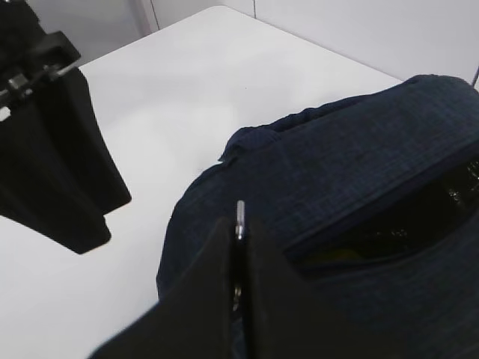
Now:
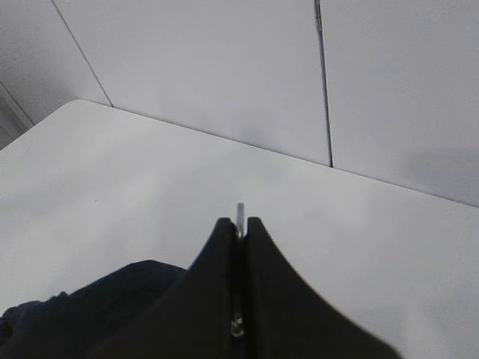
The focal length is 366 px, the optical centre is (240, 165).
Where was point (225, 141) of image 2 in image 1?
[365, 69]
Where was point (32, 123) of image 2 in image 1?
[157, 26]
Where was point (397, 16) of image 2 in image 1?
out of view
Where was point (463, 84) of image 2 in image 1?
out of view
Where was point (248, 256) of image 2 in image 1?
on the gripper
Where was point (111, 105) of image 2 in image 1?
[254, 16]
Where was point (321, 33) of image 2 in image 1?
out of view
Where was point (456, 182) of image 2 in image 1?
out of view
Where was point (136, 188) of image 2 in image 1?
[281, 89]
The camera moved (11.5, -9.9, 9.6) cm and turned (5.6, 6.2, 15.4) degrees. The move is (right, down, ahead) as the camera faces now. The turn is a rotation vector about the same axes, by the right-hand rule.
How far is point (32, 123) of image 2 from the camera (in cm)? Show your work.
Same point in image 1: (157, 26)
Lens distortion: small
Without the rotation = (157, 26) rotated by (-5.6, -6.2, -15.4) degrees = (88, 93)
Parallax in x = 88 - 32 = 56 px
Pixels from centre = 88 - 240 = -152 px
Depth = (focal length · move right - pixels from centre · move ahead) / parallax = (366 · 11.5 - (-152) · 9.6) / 56 = (4209 - (-1459.2)) / 56 = 5668.2 / 56 = 101.2 cm
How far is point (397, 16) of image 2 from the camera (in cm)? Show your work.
Same point in image 1: out of view, so can't triangulate
Estimated depth ≈ 28.3 cm
